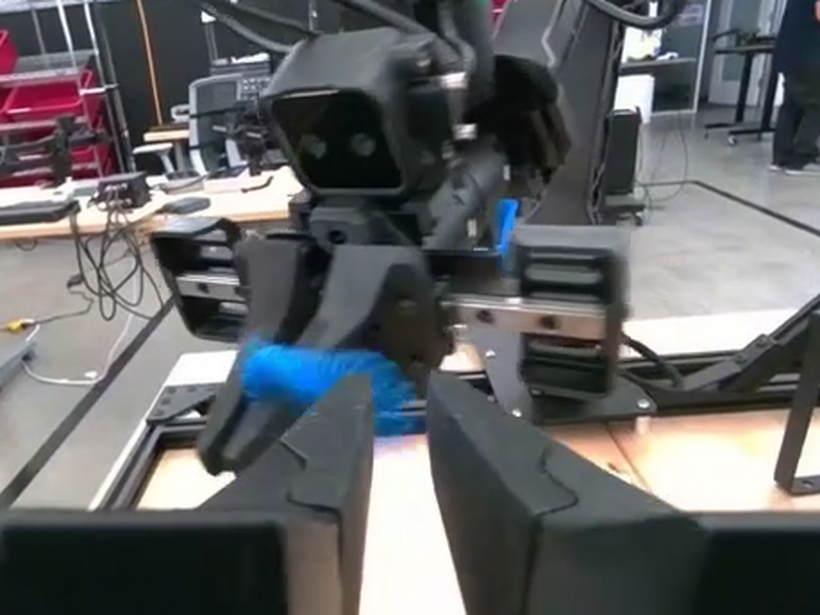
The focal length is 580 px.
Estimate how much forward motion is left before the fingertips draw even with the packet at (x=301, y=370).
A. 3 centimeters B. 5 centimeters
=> B.
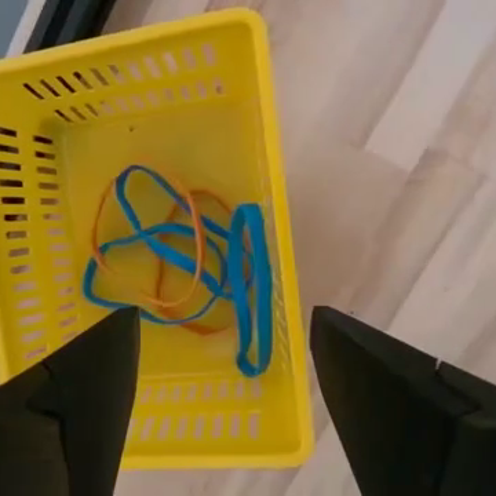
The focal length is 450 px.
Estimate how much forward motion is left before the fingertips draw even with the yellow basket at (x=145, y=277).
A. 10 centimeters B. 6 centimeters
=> A.
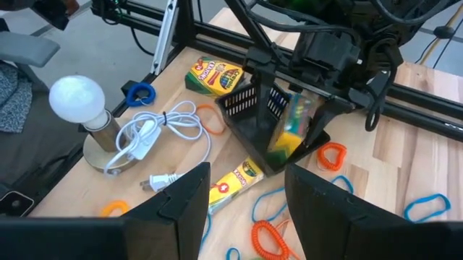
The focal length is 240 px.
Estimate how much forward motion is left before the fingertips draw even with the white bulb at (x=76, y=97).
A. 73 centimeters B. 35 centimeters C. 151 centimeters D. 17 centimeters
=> D.
